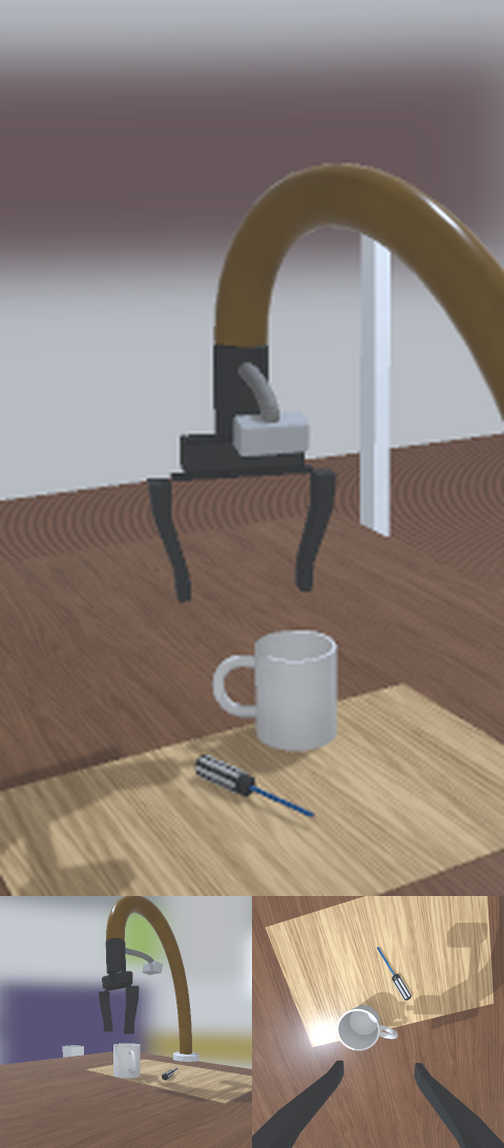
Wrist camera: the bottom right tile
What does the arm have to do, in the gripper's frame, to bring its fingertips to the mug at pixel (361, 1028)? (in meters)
Left by 0.040m / up by 0.024m / forward by 0.110m.
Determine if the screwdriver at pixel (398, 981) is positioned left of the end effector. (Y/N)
N.
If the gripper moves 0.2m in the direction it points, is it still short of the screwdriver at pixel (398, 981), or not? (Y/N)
N.
